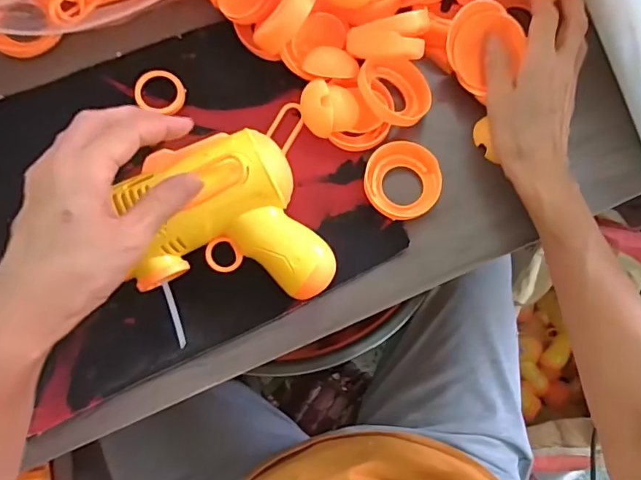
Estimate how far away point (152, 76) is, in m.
0.363
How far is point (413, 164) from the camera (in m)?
0.363
